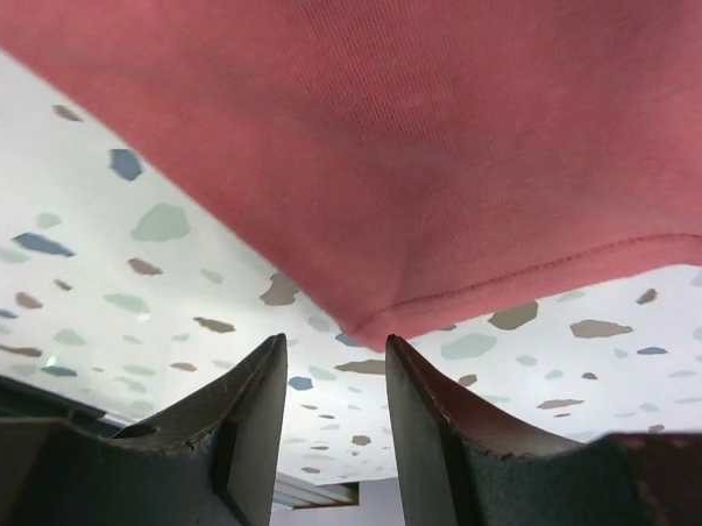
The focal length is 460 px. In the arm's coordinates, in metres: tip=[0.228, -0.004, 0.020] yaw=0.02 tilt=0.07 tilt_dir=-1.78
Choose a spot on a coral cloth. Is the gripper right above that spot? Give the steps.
Coral cloth: pixel (439, 162)
Going straight down, the gripper lands at: (334, 321)
Offset right in the picture: about 0.022 m
Offset up in the picture: about 0.071 m
Picture right, in the arm's axes = (cos(yaw), sin(yaw)) = (cos(0.02), sin(0.02)) = (1.000, 0.020)
Picture up, in the arm's axes = (-sin(yaw), cos(yaw)) = (-0.020, 1.000)
Move = offset right * picture right + offset up * picture up = 0.022 * (1.000, 0.020) + 0.071 * (-0.020, 1.000) = (0.021, 0.071) m
Target = tip + move = (0.228, -0.004) + (0.021, 0.071) = (0.249, 0.067) m
Length of the move = sqrt(0.021^2 + 0.071^2) = 0.074 m
Lined up (within 0.02 m)? 0.074 >= 0.02, so no
